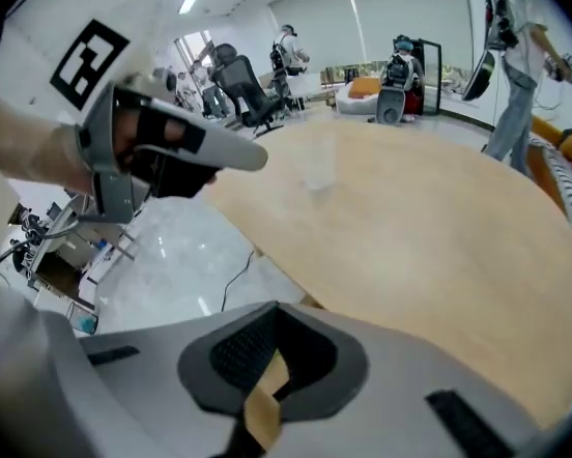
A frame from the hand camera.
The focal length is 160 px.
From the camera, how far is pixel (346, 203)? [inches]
8.9

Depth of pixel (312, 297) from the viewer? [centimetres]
15.8

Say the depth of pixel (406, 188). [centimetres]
21.1

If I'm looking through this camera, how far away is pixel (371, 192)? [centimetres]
22.6

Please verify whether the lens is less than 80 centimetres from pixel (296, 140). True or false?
True

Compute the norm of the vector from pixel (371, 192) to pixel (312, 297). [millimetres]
182

